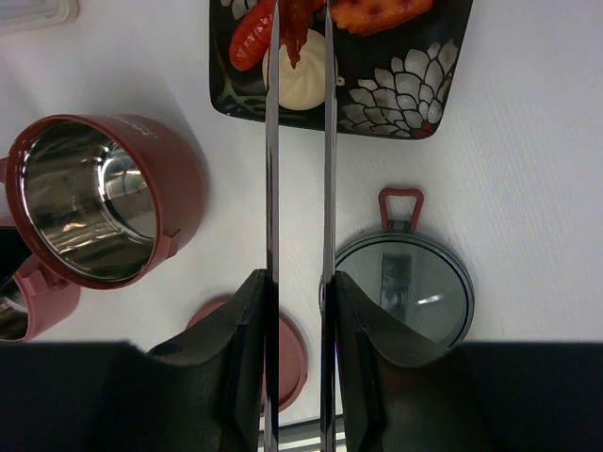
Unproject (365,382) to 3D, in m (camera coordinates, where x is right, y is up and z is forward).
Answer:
(0.011, -0.027, 0.065)

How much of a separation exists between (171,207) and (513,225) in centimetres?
28.1

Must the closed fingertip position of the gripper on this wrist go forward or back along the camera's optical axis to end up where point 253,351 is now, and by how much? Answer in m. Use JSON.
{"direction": "back", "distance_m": 0.060}

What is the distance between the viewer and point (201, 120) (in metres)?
0.34

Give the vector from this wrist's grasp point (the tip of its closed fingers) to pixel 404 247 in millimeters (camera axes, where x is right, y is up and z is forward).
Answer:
(88, 4, 172)

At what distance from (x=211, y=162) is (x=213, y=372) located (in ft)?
1.06

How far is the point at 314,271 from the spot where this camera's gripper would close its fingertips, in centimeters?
21.9

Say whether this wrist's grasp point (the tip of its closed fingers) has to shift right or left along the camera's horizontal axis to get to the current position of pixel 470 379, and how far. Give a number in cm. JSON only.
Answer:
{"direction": "right", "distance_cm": 1.6}

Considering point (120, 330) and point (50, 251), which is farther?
point (120, 330)

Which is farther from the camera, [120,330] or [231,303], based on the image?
[120,330]

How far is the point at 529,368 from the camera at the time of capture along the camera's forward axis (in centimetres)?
3.3

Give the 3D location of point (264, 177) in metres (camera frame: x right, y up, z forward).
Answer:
(-0.039, 0.049, 0.347)

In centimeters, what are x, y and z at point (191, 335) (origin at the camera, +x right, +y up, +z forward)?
(-2.5, -2.4, 8.2)

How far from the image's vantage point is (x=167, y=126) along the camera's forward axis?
0.35 meters

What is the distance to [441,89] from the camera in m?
0.27

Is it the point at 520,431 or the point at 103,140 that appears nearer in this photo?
the point at 520,431

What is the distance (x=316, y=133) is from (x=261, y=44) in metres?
0.08

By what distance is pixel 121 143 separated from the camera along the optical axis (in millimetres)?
264

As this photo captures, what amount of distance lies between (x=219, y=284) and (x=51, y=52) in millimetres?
283

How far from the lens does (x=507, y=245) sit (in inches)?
12.44

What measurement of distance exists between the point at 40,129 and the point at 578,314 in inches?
18.66

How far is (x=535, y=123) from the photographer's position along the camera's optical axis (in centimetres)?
28.2

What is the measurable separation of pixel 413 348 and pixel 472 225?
27.6 cm

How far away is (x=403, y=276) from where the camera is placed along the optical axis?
331 mm

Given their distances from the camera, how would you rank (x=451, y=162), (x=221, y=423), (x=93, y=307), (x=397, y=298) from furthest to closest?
(x=93, y=307)
(x=397, y=298)
(x=451, y=162)
(x=221, y=423)

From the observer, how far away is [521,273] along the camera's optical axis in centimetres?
32.1

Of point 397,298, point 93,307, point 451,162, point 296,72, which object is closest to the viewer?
point 296,72
